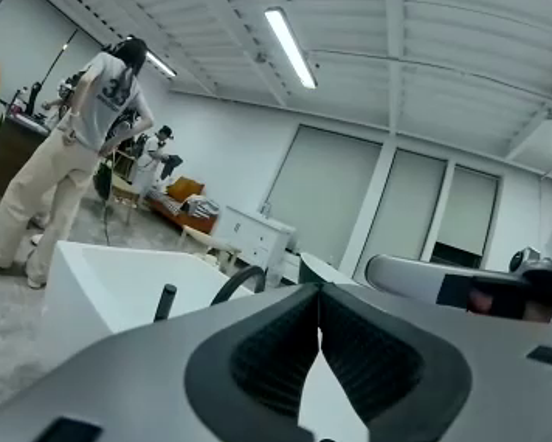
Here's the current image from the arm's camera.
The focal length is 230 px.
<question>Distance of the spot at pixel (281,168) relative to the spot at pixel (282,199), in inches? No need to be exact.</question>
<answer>I'd say 22 inches.</answer>
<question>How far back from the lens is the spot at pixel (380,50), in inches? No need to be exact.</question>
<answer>The depth is 73 inches.</answer>
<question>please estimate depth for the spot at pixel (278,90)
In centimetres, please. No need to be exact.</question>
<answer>Looks like 347 centimetres.</answer>
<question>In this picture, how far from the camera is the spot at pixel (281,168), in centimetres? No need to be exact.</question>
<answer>398 centimetres, roughly.</answer>
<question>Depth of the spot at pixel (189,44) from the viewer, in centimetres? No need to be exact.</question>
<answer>The camera is 331 centimetres from the spot at pixel (189,44).</answer>
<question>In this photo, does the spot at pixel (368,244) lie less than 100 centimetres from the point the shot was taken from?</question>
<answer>no</answer>
